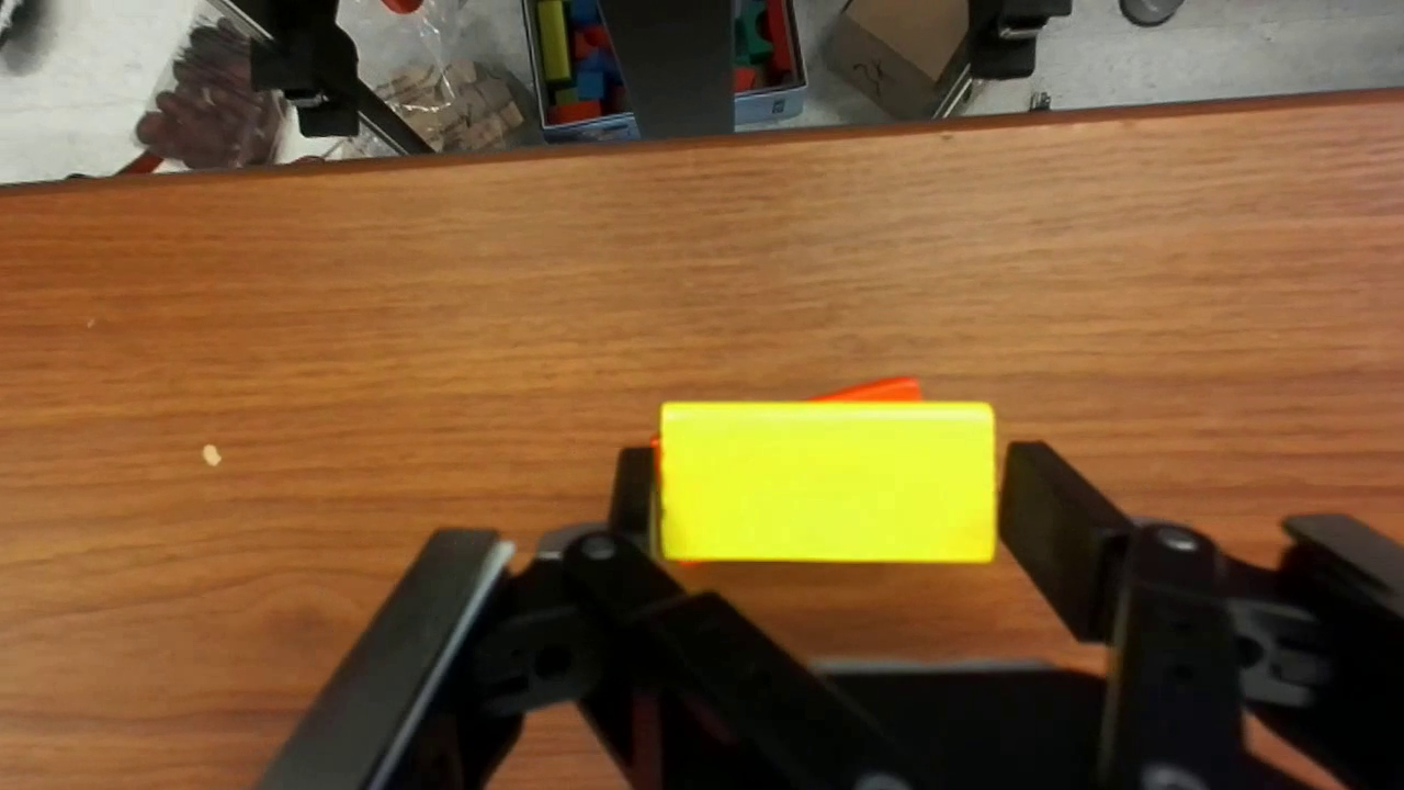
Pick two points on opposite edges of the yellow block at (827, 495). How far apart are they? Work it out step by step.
Actual span ≈ 3.3 cm
Edge pixels: (827, 401), (827, 562)
Apparent span = 562 − 401 = 161 px
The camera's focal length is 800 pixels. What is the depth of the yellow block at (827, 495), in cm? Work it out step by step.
Depth = focal length × actual span ÷ apparent span = 800 × 3.3 ÷ 161 = 16.4 cm
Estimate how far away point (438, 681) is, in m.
0.089
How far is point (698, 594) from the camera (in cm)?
10.0
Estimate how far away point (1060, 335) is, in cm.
20.8
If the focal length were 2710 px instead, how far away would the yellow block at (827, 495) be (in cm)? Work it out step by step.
Depth = focal length × actual span ÷ apparent span = 2710 × 3.3 ÷ 161 = 55.5 cm
